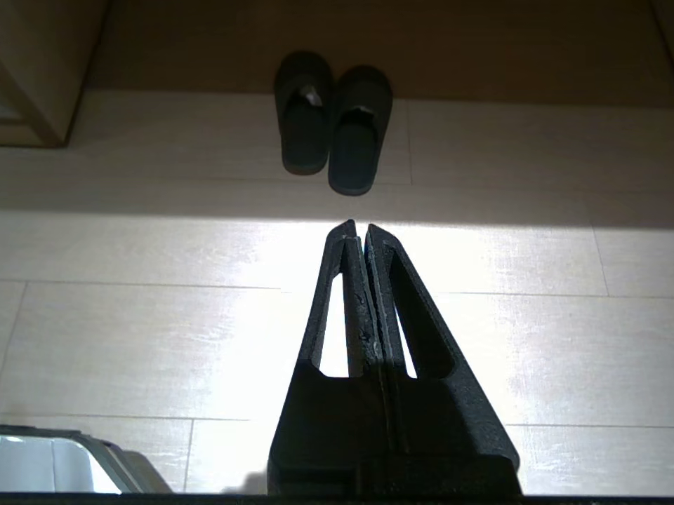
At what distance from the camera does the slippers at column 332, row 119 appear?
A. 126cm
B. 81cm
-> B
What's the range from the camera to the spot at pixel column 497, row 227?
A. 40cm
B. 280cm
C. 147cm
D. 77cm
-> D
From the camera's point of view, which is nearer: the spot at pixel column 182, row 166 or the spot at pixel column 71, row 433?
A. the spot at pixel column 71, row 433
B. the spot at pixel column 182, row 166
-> A
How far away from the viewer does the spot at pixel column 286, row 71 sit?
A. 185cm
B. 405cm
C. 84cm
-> C
